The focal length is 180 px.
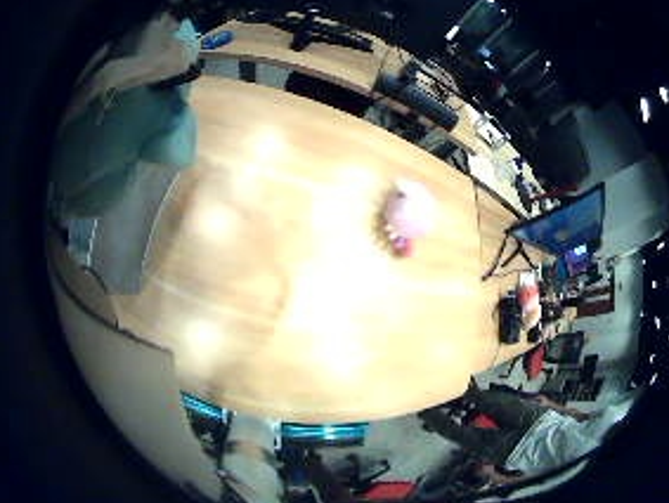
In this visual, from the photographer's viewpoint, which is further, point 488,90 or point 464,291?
point 488,90

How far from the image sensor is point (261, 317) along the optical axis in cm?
30.5

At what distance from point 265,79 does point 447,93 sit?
5.136 ft

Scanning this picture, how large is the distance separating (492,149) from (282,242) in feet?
3.91

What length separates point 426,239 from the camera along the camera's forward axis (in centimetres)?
40.5

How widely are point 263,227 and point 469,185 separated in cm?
66.3

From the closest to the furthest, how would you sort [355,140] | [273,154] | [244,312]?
[244,312], [273,154], [355,140]

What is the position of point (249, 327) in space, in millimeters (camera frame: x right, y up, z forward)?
(-152, -136, 298)

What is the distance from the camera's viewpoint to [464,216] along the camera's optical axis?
456mm

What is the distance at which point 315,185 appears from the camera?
1.178 feet

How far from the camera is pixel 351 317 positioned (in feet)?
1.11

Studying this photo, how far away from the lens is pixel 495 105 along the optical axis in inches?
49.02

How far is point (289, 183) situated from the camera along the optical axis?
346 mm

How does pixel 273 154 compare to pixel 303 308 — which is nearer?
pixel 303 308

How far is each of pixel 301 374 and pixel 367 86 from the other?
27.91 inches

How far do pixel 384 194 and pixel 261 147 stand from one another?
12.04 inches

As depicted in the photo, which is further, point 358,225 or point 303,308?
point 358,225

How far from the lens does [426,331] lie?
1.216 feet

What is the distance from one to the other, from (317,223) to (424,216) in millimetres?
211

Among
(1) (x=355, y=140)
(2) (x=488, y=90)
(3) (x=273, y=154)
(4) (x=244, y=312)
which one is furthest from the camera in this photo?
(2) (x=488, y=90)

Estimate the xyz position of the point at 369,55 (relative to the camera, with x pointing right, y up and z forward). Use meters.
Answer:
(0.097, 0.719, 0.395)

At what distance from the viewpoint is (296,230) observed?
0.34 m

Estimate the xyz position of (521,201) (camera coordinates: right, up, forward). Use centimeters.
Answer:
(112.5, 24.8, 67.2)
